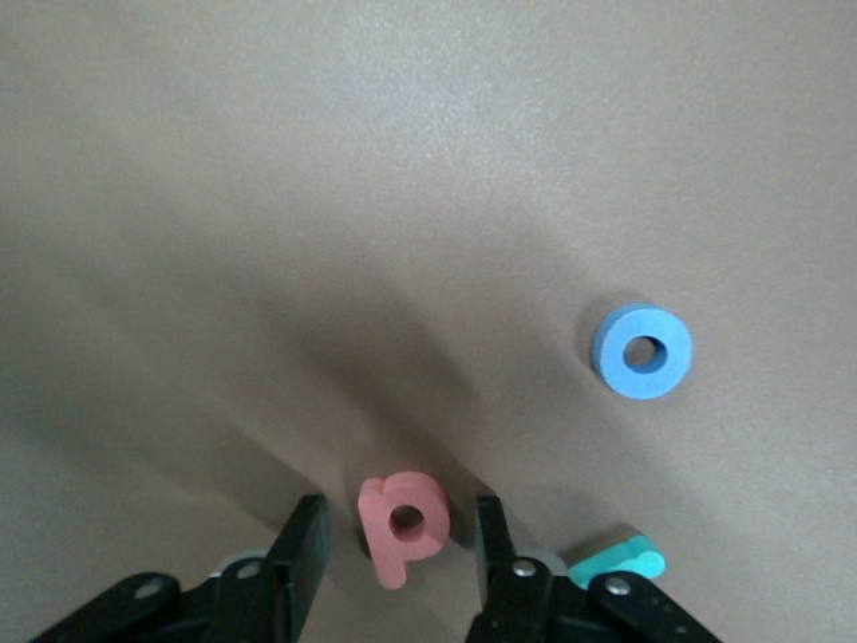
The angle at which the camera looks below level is 77 degrees.
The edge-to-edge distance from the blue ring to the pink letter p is 2.2 inches.
